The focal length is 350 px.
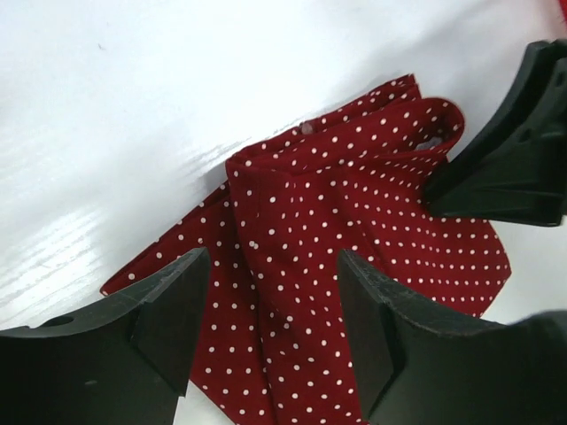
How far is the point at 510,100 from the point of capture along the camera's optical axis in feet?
0.723

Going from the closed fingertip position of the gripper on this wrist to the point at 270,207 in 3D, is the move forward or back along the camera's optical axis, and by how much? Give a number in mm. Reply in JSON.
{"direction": "forward", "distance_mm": 49}

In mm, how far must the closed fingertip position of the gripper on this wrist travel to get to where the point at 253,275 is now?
57

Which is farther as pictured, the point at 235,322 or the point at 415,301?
the point at 235,322

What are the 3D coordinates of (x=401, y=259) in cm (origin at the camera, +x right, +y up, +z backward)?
(8.1, -3.0, -24.3)

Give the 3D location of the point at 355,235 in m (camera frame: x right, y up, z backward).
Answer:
(0.046, -0.012, -0.229)

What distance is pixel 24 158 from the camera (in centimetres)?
17.6

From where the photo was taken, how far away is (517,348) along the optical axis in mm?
41

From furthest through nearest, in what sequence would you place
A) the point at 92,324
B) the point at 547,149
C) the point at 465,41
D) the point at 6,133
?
1. the point at 465,41
2. the point at 547,149
3. the point at 6,133
4. the point at 92,324

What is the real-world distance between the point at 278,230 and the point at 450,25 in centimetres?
24.5

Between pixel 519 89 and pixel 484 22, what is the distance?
0.142 meters

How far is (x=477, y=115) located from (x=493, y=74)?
46mm

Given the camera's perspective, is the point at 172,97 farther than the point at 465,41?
No

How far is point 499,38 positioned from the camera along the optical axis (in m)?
0.319

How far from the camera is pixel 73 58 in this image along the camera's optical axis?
18.5 cm

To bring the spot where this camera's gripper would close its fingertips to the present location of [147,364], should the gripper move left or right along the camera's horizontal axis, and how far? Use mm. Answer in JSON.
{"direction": "left", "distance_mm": 30}

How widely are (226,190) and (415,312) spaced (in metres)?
0.152

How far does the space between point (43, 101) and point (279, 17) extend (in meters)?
0.152

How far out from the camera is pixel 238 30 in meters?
0.221

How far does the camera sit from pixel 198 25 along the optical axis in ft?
0.691

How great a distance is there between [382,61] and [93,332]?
269 mm

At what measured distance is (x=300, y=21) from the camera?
0.782 ft

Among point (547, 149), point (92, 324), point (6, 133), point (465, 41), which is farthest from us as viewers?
point (465, 41)

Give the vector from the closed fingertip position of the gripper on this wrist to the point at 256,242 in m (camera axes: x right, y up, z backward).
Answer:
(-0.011, 0.002, -0.049)

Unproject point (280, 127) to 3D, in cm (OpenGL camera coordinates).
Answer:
(-0.4, 6.0, -23.2)

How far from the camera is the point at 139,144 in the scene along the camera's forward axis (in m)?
0.197

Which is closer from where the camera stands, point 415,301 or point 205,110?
point 415,301
